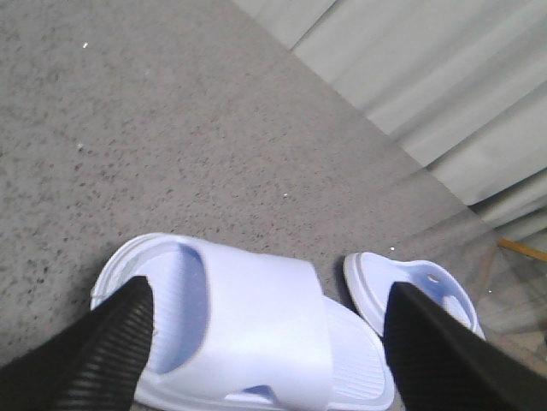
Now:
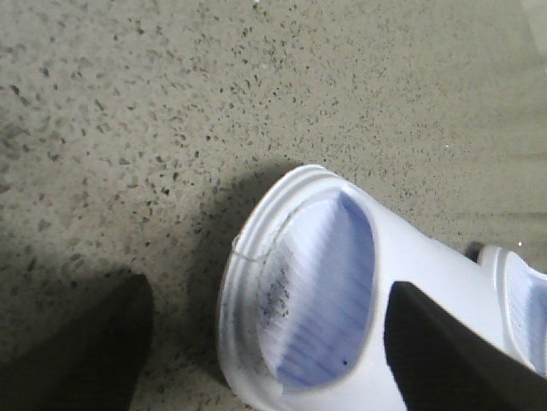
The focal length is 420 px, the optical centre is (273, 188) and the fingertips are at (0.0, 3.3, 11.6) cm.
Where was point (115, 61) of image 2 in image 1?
out of view
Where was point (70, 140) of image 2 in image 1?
out of view
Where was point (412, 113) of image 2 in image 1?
[243, 180]
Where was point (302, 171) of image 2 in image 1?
[139, 238]
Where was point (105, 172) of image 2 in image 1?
out of view
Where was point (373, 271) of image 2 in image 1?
[207, 282]
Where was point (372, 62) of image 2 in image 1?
[193, 157]
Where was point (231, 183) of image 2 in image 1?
[93, 264]
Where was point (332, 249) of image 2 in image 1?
[191, 286]
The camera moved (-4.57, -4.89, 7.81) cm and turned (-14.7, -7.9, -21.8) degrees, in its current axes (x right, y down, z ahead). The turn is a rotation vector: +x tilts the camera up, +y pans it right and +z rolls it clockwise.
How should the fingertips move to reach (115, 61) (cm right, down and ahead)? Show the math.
Same point in image 1: out of view, so can't triangulate
Estimated depth ≈ 13.0 cm
Right of the camera = (x − centre x) × depth ÷ focal length = (115 − 273) × 13.0 ÷ 420 = -4.9 cm
Down from the camera = (y − centre y) × depth ÷ focal length = (61 − 188) × 13.0 ÷ 420 = -3.9 cm
From the fingertips = (right, down, depth) − fingertips = (-4.9, -3.9, 13.0) − (0.0, 3.3, 11.6) = (-4.9, -7.2, 1.4) cm
Would the fingertips close on that exact spot? no
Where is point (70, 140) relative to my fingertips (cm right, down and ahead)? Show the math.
Same point in image 1: out of view, so can't triangulate
Estimated depth ≈ 11.8 cm
Right of the camera = (x − centre x) × depth ÷ focal length = (70 − 273) × 11.8 ÷ 420 = -5.7 cm
Down from the camera = (y − centre y) × depth ÷ focal length = (140 − 188) × 11.8 ÷ 420 = -1.3 cm
From the fingertips = (right, down, depth) − fingertips = (-5.7, -1.3, 11.8) − (0.0, 3.3, 11.6) = (-5.7, -4.6, 0.2) cm
Would the fingertips close on that exact spot? no
